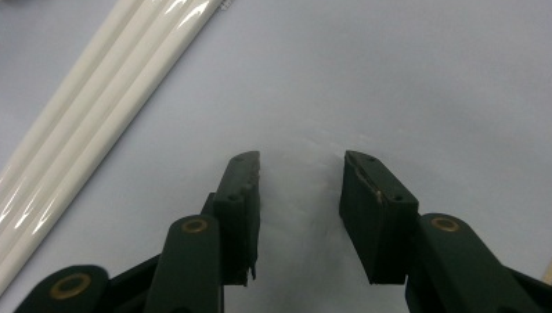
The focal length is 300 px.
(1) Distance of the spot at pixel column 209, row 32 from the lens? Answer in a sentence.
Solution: In this image, the depth of the spot at pixel column 209, row 32 is roughly 11.2 centimetres.
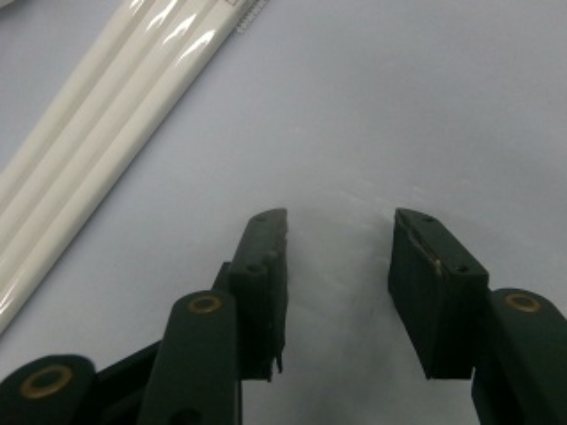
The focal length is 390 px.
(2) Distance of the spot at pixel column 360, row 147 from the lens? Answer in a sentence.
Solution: In this image, the depth of the spot at pixel column 360, row 147 is roughly 11.3 centimetres.
